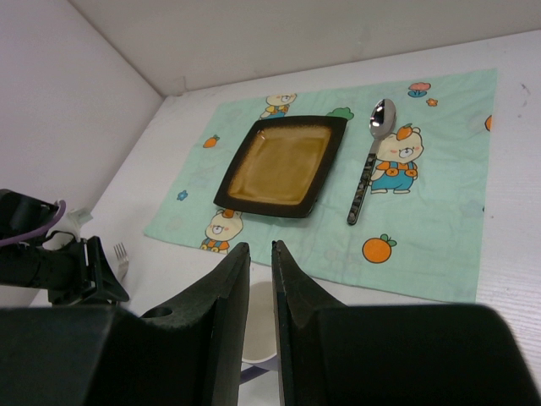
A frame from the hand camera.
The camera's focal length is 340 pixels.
side-to-side offset of the cup at 258,330 from fingertips Answer: left 1.0 cm
Give me the range from the camera to the cup at 258,330. Answer: 36.2 cm
